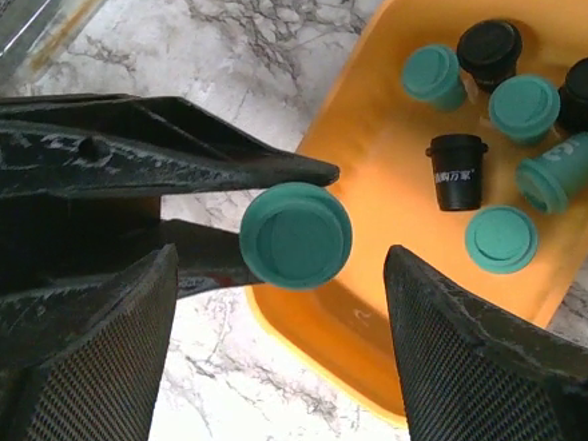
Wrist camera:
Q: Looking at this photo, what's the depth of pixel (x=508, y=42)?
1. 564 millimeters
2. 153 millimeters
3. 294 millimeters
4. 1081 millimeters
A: 3.
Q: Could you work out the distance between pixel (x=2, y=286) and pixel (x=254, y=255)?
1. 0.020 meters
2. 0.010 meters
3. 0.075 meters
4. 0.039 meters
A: 3.
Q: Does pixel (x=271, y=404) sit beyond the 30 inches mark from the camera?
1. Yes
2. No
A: 2.
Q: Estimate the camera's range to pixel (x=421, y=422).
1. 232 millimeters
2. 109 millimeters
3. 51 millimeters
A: 2.
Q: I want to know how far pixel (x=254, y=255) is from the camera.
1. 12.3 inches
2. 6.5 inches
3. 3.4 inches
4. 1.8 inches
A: 2.
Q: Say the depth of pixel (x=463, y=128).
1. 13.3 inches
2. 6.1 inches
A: 1.
